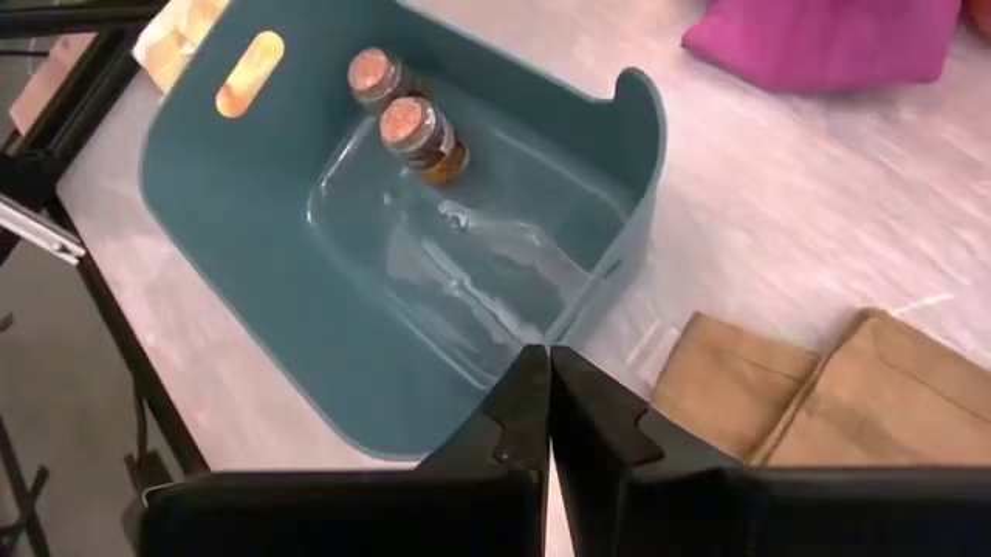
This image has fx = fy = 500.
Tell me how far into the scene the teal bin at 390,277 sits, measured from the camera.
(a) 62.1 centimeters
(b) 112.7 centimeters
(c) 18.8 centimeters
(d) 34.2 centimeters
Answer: d
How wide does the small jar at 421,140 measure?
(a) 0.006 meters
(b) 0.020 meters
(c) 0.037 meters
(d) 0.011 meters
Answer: c
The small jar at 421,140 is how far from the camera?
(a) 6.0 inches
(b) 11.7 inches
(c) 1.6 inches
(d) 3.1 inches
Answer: b
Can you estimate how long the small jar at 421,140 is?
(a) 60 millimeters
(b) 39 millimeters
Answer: a
